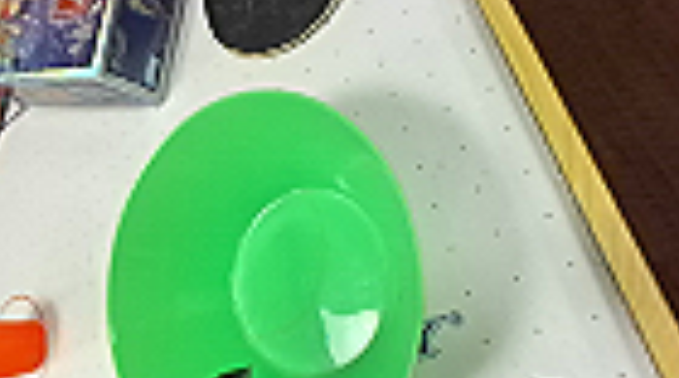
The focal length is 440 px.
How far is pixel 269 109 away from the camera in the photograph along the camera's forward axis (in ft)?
0.763

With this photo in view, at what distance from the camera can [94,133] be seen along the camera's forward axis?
422mm

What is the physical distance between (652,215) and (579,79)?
29.7 cm

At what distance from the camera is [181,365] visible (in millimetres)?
269

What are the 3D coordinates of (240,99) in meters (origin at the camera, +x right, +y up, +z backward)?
(-0.053, 0.048, -0.234)

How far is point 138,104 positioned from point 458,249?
1.008 feet

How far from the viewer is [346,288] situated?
26.6cm

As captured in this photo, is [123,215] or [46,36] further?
[46,36]

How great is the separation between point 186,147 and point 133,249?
0.244ft

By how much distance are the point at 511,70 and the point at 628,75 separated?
0.812 m

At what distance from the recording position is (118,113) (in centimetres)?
40.9

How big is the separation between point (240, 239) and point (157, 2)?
0.219 metres

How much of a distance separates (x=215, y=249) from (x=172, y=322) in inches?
2.14

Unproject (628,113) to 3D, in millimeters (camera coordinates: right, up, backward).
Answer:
(549, 143, -859)

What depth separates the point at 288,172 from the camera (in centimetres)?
27.8

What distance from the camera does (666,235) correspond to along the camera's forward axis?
803 millimetres

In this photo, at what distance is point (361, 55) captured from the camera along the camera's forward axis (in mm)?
285

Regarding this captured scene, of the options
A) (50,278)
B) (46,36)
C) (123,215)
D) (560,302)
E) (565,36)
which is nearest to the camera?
(560,302)

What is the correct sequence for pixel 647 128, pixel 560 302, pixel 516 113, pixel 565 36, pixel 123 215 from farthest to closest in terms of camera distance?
pixel 565 36 → pixel 647 128 → pixel 123 215 → pixel 516 113 → pixel 560 302

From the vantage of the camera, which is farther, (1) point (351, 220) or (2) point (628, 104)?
(2) point (628, 104)

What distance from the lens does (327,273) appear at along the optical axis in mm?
274

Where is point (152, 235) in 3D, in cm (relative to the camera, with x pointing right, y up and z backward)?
(-12.0, -3.0, -27.7)
